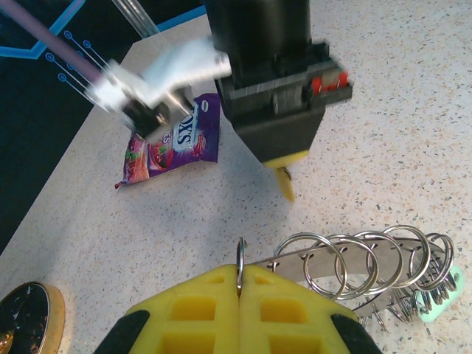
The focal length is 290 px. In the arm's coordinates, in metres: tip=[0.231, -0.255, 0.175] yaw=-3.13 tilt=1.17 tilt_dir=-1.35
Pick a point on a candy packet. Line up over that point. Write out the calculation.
Candy packet: at (190, 141)
Where the gripper would land: (341, 344)
Gap right in the picture ≈ -0.138 m
Gap up in the picture ≈ 0.236 m
Picture right, in the arm's axes = (cos(yaw), sin(yaw)) = (cos(-3.13), sin(-3.13)) = (-1.000, -0.012)
Picture up, in the arm's axes = (-sin(yaw), cos(yaw)) = (0.012, -1.000)
Move = gap right · picture right + gap up · picture up = -0.138 · (-1.000, -0.012) + 0.236 · (0.012, -1.000) = (0.141, -0.234) m
Goal = tip + move = (0.231, -0.255) + (0.141, -0.234) = (0.372, -0.489) m
Length of the move = √(0.141² + (-0.234)²) = 0.273 m
Lined up before the move (within 0.02 m)? 0.273 ≥ 0.02, so no
